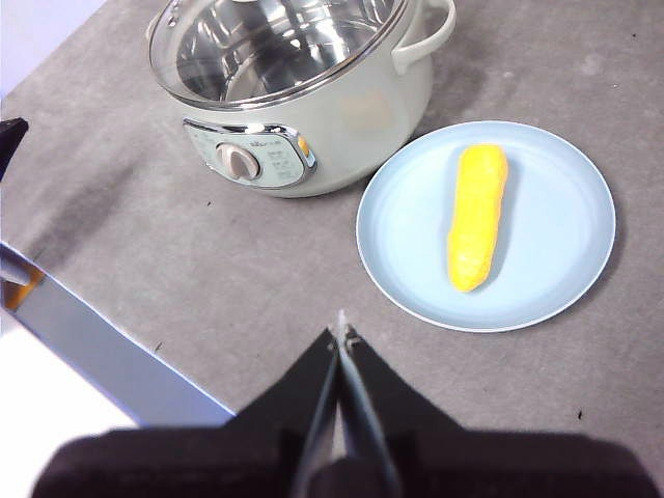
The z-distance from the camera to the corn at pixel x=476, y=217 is 36.4cm.
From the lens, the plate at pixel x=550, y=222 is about 38.0cm away.
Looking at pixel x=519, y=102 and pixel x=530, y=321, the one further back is pixel x=519, y=102.
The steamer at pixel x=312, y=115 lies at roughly 36.1cm from the camera.
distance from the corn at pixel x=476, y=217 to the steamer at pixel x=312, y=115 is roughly 14.9cm
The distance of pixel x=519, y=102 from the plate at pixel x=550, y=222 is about 14.1cm.
